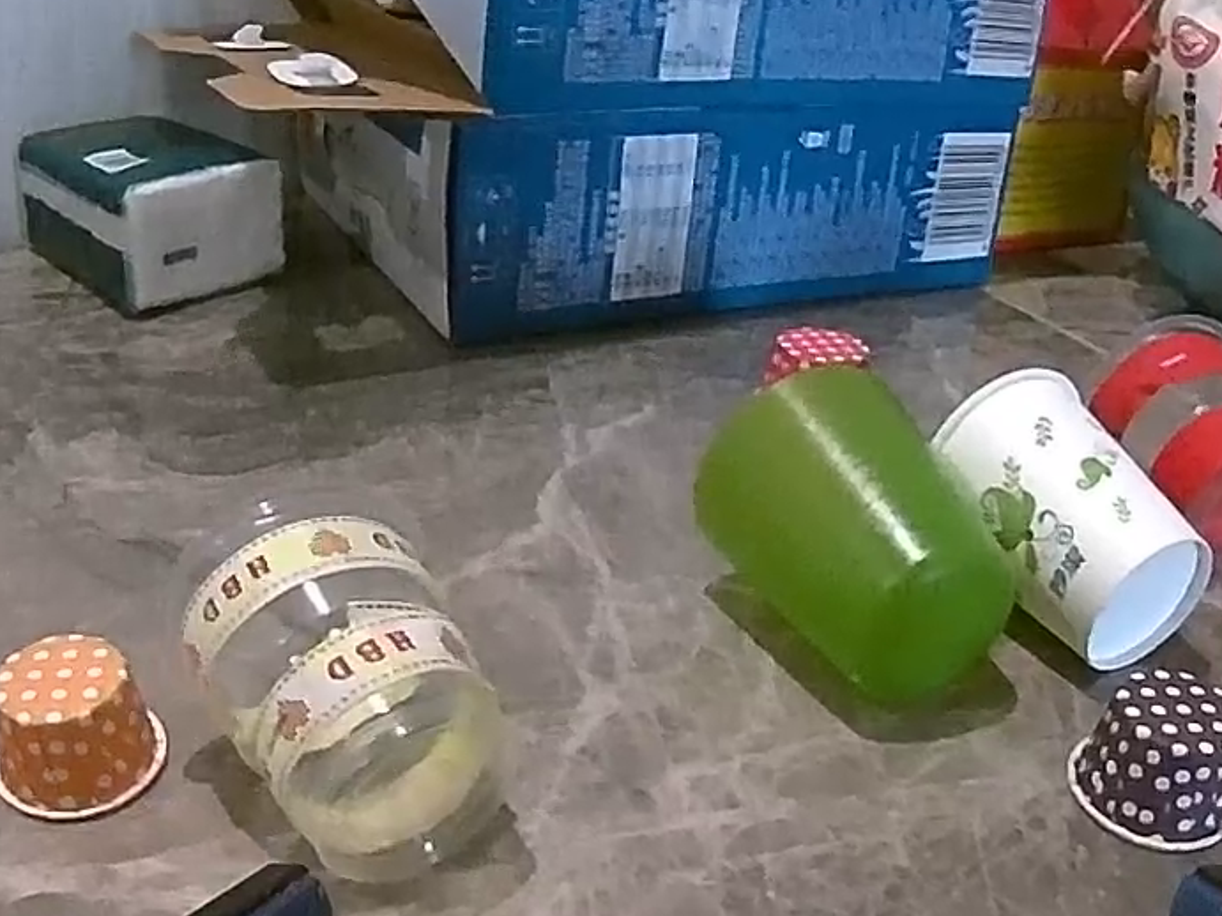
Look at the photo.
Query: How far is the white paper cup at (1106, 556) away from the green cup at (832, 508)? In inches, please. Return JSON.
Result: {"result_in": 3.3}
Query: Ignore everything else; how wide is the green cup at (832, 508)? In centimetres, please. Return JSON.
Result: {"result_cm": 6.2}
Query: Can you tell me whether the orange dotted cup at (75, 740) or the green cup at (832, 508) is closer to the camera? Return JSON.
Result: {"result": "orange dotted cup"}
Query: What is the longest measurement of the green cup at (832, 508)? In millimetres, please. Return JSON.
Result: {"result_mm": 100}
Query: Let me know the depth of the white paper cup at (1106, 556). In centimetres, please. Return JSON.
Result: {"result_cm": 37.7}
